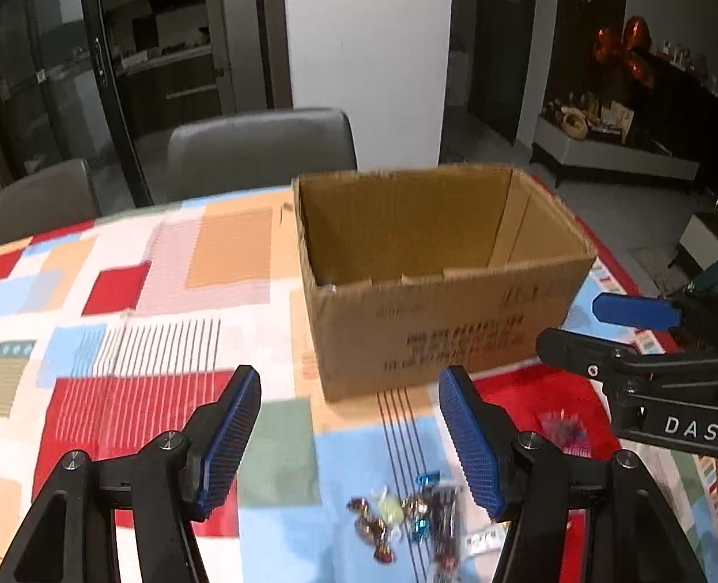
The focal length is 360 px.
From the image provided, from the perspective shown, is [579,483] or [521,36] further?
[521,36]

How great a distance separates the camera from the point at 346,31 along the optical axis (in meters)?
0.99

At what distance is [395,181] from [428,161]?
1.23 meters

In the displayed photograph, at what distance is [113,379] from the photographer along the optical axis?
1.066ft

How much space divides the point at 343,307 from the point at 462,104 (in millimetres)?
3608

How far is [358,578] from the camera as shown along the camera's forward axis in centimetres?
21.0

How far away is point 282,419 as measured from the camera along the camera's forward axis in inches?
12.18

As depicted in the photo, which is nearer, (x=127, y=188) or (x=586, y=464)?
(x=586, y=464)

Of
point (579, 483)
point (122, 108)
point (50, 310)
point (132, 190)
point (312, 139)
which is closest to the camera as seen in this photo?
point (579, 483)

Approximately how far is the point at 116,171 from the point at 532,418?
1.78 meters

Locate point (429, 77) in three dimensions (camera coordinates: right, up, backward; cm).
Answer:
(27.5, 81.2, -115.6)

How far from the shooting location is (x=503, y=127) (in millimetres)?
2619

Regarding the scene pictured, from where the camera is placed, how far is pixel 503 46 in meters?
2.25

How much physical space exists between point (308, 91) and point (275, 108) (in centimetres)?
13.7

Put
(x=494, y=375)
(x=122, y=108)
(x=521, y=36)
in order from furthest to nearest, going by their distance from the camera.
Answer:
(x=521, y=36) → (x=122, y=108) → (x=494, y=375)

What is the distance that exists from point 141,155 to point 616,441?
3.29m

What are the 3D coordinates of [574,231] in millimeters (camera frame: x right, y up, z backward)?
(190, 51, -268)

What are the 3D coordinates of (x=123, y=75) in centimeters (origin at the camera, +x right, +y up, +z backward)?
(-205.8, 188.8, -216.2)

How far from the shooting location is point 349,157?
631 millimetres

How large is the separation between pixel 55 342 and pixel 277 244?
1.174ft

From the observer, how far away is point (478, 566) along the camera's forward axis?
0.692 feet

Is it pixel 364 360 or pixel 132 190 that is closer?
pixel 364 360

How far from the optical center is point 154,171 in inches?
86.20
